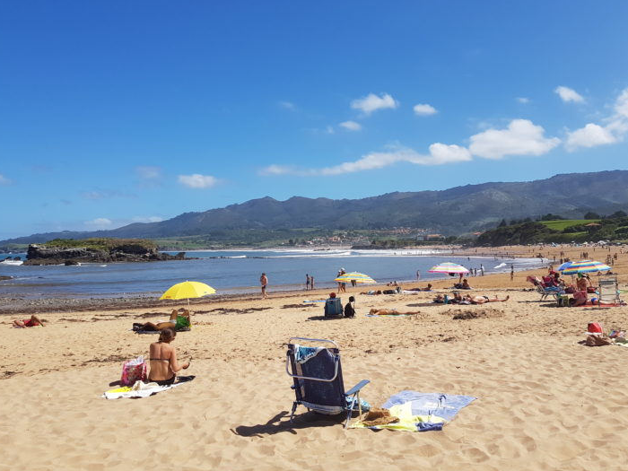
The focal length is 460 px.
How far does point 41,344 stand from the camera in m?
12.1

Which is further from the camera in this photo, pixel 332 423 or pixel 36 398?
pixel 36 398

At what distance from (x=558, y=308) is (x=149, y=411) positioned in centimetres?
1224

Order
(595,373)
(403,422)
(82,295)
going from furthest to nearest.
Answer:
(82,295)
(595,373)
(403,422)

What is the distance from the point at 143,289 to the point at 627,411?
35944mm

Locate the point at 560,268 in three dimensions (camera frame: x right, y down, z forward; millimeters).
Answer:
(8346, 1135, 15513)

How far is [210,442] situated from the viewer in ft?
15.5

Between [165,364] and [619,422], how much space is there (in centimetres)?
585

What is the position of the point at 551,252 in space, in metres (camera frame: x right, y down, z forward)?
(35.74, 2.61, 69.00)

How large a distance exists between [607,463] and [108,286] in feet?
135

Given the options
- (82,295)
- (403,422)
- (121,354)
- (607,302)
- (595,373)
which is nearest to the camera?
(403,422)

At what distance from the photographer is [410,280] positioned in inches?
1479

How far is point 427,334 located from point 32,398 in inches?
313

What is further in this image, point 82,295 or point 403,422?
point 82,295

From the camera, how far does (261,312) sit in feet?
62.2

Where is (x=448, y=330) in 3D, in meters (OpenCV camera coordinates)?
(3.27, 2.33, 11.17)

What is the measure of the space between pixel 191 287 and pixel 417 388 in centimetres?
892

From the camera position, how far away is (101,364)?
30.3 feet

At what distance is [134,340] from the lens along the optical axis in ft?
40.3

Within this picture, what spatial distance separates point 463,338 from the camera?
9.84 meters

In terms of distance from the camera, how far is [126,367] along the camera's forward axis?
708 cm

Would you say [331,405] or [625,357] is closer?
[331,405]

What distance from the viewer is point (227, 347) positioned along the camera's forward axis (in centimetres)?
1052
